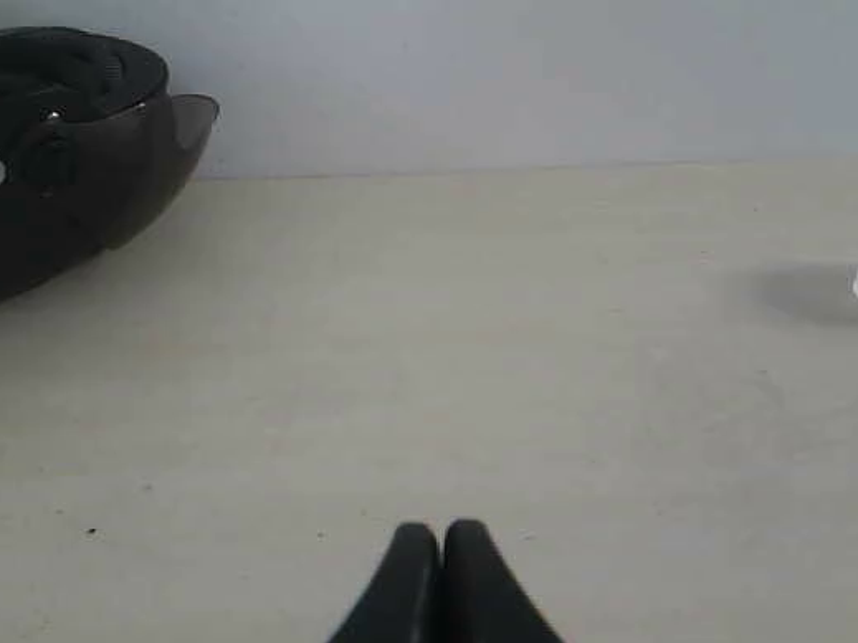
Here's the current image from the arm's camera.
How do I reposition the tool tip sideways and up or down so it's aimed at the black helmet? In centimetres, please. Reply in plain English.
Translate 20.2 cm left and 2.8 cm up.
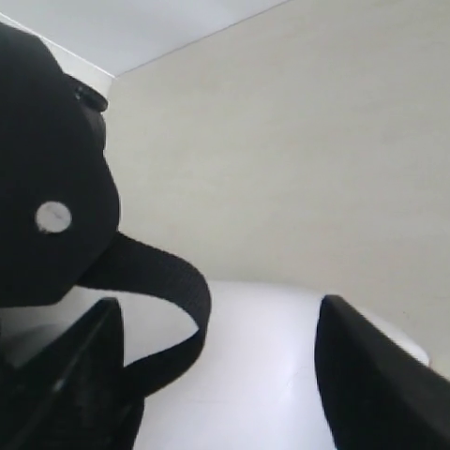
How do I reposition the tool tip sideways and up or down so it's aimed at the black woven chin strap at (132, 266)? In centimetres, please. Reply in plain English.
Translate 2.4 cm left and 1.1 cm up.
